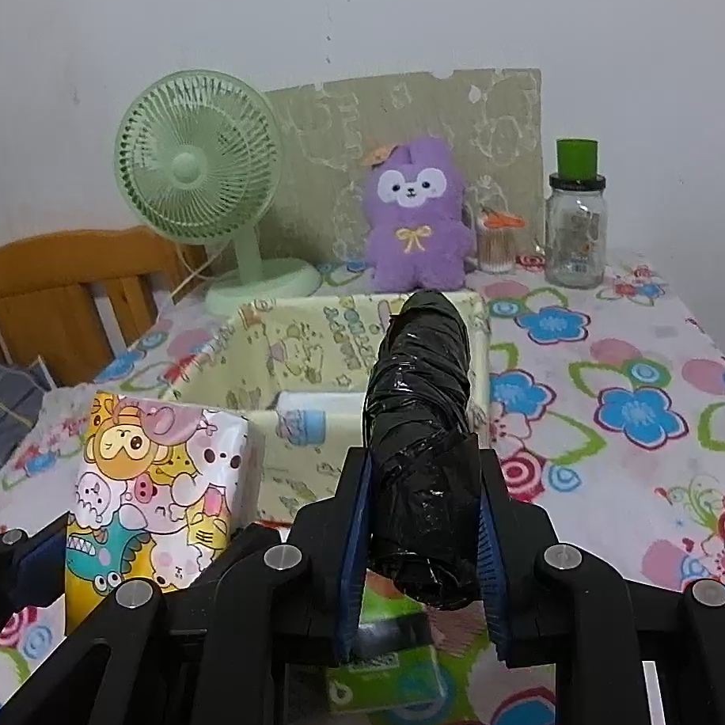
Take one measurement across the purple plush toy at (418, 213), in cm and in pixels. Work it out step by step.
Physical span ≈ 12.7 cm
Endpoints: (366, 216), (462, 212)
Span in pixels = √((462 - 366)² + (216 - 212)²) = 96 px
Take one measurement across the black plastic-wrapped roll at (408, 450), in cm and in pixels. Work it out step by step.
Physical span ≈ 2.5 cm
Endpoints: (368, 452), (477, 448)
Span in pixels = √((477 - 368)² + (452 - 448)²) = 109 px
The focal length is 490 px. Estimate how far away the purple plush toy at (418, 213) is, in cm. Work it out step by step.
Depth = focal length × physical span / span in pixels = 490 × 12.7 / 96 = 64.8 cm
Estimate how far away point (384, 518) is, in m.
0.10
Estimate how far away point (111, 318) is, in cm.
84.7
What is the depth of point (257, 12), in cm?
58.0
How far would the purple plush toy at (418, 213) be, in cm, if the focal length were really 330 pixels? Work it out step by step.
Depth = focal length × physical span / span in pixels = 330 × 12.7 / 96 = 43.7 cm
